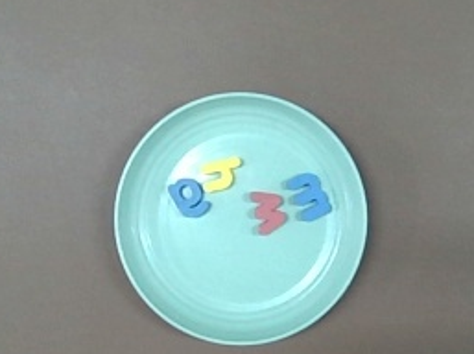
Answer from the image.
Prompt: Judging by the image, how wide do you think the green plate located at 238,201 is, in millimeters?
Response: I'd say 199mm.

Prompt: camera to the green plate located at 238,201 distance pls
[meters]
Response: Around 0.579m.

